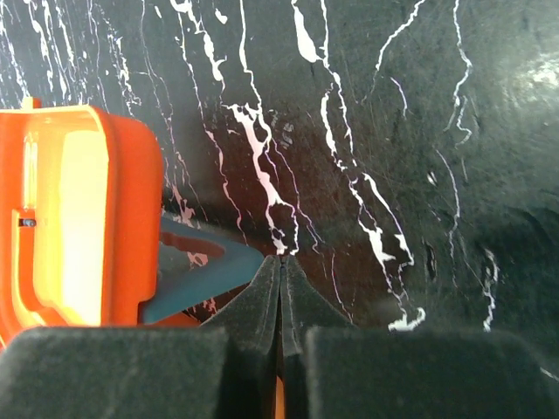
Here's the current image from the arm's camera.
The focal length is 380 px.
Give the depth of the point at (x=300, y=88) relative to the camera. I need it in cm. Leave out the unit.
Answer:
18.3
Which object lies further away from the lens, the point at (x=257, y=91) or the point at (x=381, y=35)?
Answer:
point at (x=257, y=91)
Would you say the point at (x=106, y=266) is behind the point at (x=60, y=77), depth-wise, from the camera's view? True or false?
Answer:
false
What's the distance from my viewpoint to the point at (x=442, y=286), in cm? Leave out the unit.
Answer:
15.3
